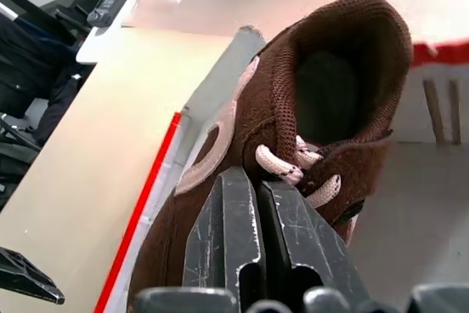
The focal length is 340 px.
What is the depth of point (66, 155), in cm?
47.4
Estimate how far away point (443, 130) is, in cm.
17.3
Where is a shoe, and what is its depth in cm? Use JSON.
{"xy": [287, 136], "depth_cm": 9.6}
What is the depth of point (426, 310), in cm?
4.9
